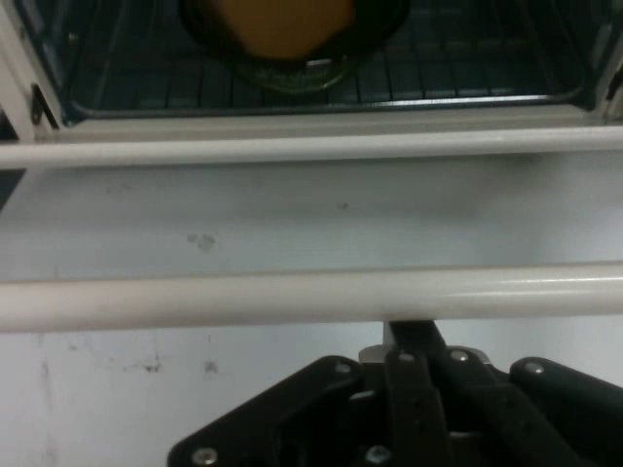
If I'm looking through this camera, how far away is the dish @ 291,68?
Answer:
I'd estimate 42.4cm.
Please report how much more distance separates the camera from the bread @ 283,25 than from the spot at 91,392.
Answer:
The bread @ 283,25 is 6.8cm farther back.
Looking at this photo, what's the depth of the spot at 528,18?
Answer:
47.5cm or so.
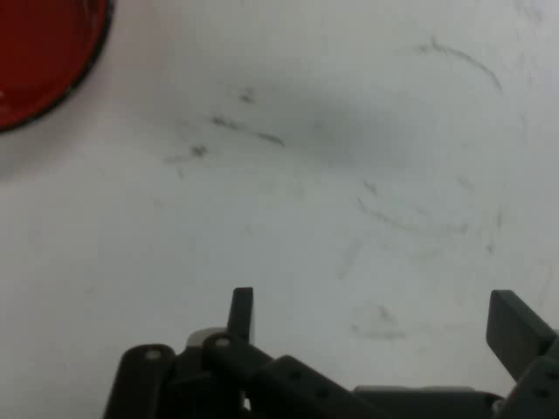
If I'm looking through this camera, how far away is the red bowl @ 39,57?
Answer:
I'd estimate 32.3cm.
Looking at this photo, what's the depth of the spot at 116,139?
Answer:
33.7cm or so.
